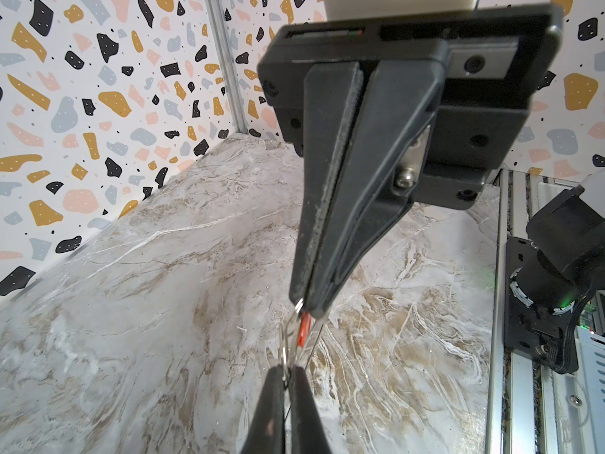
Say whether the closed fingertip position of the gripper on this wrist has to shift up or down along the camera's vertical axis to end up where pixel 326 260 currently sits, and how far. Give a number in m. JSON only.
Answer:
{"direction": "up", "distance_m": 0.045}

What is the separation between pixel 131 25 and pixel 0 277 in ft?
1.70

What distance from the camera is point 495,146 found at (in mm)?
103

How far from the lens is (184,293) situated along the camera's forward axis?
41.2 centimetres

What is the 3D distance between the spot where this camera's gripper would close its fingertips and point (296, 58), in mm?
115

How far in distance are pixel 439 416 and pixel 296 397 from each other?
30.7cm

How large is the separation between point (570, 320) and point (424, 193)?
0.39m

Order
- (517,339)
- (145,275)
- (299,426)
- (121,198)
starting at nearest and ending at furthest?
(299,426) < (517,339) < (145,275) < (121,198)

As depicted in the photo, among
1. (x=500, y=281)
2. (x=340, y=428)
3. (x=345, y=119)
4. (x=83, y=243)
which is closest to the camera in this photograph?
(x=345, y=119)

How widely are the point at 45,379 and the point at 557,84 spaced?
0.93 meters

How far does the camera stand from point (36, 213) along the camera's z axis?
1.489ft

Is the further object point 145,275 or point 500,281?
point 145,275

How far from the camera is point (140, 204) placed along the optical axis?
601 mm

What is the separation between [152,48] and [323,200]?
70.0 centimetres

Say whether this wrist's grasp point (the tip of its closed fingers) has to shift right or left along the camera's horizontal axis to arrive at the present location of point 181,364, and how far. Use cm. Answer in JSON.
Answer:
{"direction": "left", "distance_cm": 16.2}

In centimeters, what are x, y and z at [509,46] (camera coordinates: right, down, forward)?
(6.4, -5.2, 8.5)

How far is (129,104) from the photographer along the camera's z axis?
55.3 centimetres

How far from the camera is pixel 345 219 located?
0.08 m

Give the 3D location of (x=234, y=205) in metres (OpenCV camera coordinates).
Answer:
(-0.154, -0.044, 0.564)

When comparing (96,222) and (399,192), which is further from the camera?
(96,222)

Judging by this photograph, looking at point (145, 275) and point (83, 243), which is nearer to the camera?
point (145, 275)

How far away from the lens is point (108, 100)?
517 millimetres

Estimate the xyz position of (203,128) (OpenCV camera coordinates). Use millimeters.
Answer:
(-292, -270, 744)

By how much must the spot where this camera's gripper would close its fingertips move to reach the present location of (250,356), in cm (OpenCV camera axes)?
(-6.6, 11.1, 24.7)

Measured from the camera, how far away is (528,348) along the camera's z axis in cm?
32.6

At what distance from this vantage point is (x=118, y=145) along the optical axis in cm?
55.4

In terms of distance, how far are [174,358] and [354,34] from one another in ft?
1.30
